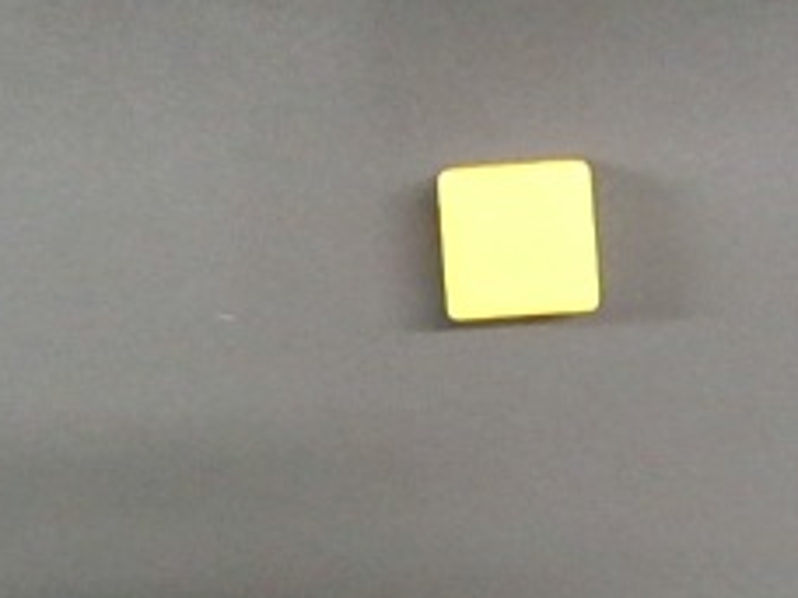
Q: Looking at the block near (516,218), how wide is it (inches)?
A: 2.0 inches.
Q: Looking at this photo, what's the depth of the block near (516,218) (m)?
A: 0.447 metres.
